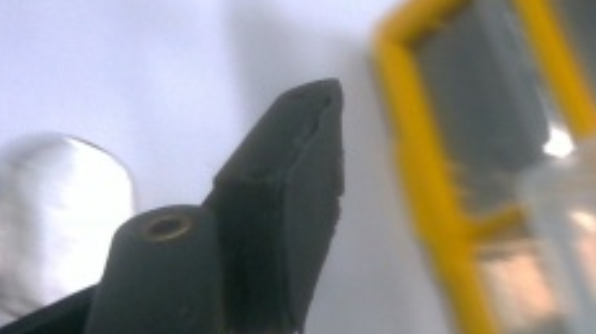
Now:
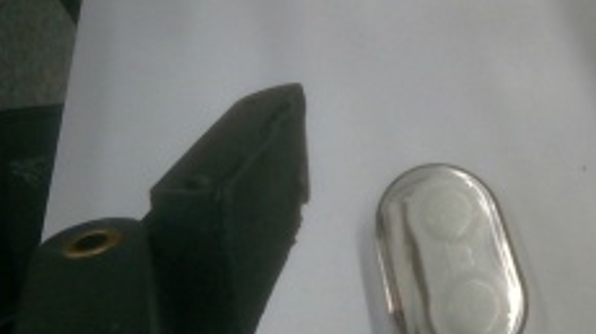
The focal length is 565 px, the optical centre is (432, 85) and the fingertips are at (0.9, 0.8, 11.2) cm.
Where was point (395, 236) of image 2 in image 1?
[8, 200]
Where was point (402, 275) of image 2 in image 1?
[4, 235]
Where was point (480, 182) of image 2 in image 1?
[116, 162]
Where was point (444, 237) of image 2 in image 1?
[60, 205]
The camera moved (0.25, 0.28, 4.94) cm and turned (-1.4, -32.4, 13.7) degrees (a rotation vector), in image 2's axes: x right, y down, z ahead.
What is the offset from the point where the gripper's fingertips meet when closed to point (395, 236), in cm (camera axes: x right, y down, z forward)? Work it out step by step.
Same point in image 1: (8, 200)
Lens distortion: small
Corrected for the turn = (8, 200) rotated by (1.4, 32.4, -13.7) degrees = (414, 210)
Disparity in y = 210 − 236 = -26 px
Pixels from centre = 210 − 85 = 125 px
Depth = (focal length × move down − pixels from centre × move ahead) ÷ disparity = (565 × 0.28 − 125 × 4.94) ÷ (-26) = (158.2 − 617.5) ÷ (-26) = -459.3 ÷ (-26) = 17.7 cm
Right of the camera = (x − centre x) × depth ÷ focal length = (395 − 432) × 17.7 ÷ 565 = -1.2 cm
Down from the camera = (y − centre y) × depth ÷ focal length = (236 − 85) × 17.7 ÷ 565 = 4.7 cm
From the fingertips = (right, down, depth) − fingertips = (-1.2, 4.7, 17.7) − (0.9, 0.8, 11.2) = (-2.1, 3.9, 6.5) cm
If I closed now, would that point be between the fingertips? no
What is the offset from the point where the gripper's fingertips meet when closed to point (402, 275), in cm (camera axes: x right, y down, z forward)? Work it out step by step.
Same point in image 1: (4, 235)
Lens distortion: small
Corrected for the turn = (4, 235) rotated by (1.4, 32.4, -13.7) degrees = (418, 238)
Disparity in y = 238 − 275 = -37 px
Pixels from centre = 238 − 85 = 153 px
Depth = (focal length × move down − pixels from centre × move ahead) ÷ disparity = (565 × 0.28 − 153 × 4.94) ÷ (-37) = (158.2 − 755.82) ÷ (-37) = -597.62 ÷ (-37) = 16.2 cm
Right of the camera = (x − centre x) × depth ÷ focal length = (402 − 432) × 16.2 ÷ 565 = -0.9 cm
Down from the camera = (y − centre y) × depth ÷ focal length = (275 − 85) × 16.2 ÷ 565 = 5.4 cm
From the fingertips = (right, down, depth) − fingertips = (-0.9, 5.4, 16.2) − (0.9, 0.8, 11.2) = (-1.8, 4.6, 5.0) cm
If I closed now, would that point be between the fingertips? no
